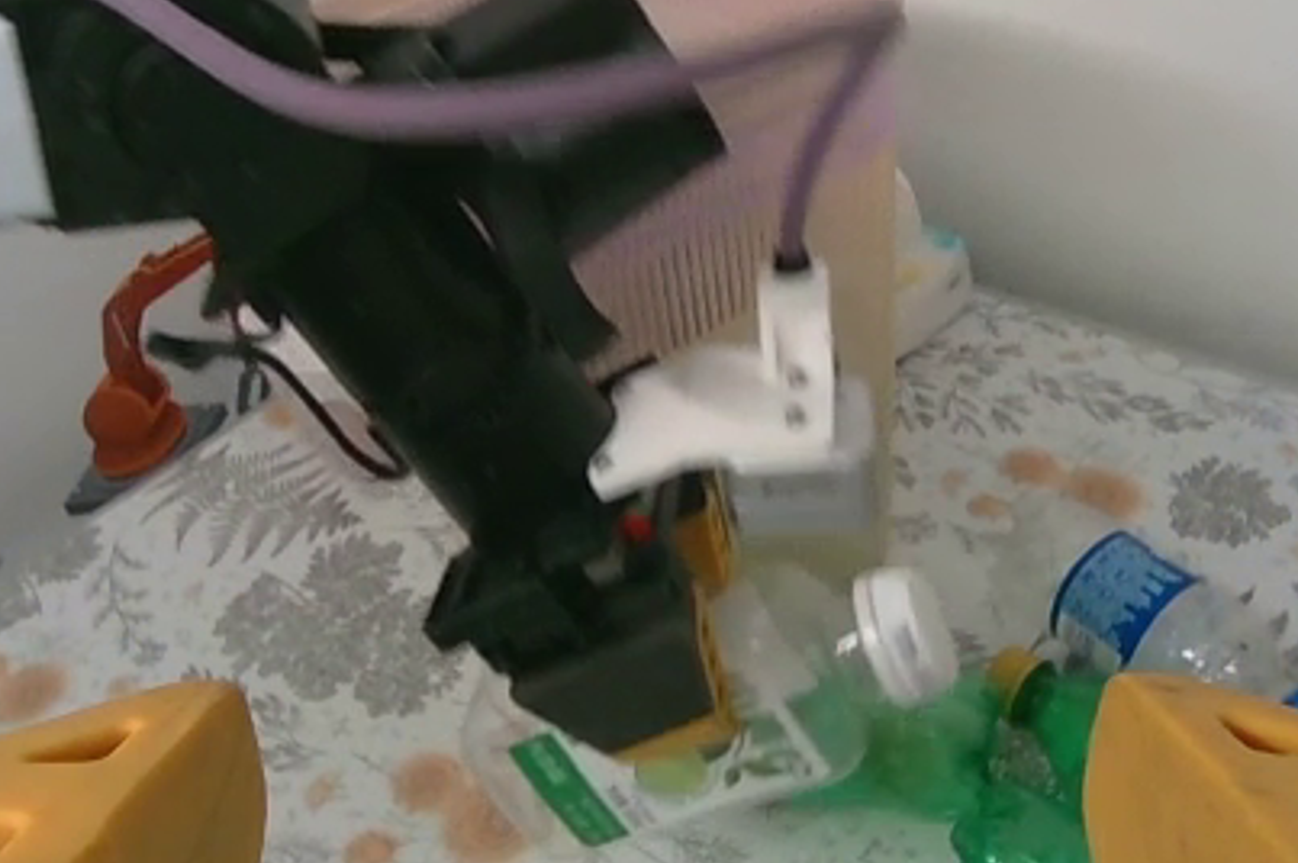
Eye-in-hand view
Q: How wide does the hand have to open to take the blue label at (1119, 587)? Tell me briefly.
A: That'd be about 2.1 inches.
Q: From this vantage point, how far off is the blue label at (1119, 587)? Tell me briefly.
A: Roughly 21.1 inches.
